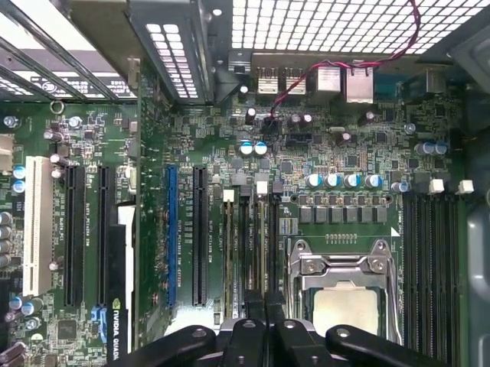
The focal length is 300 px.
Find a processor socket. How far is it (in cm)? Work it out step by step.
Position in the image: (344, 306)
Edges: (287, 291), (396, 291)
Apparent span = 396 - 287 = 109 px
Real span ~ 7.4 cm
Depth = focal length * real span / apparent span = 300 * 7.4 / 109 = 20.4 cm
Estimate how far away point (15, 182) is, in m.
0.189
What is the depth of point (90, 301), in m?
0.198
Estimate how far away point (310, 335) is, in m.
0.102
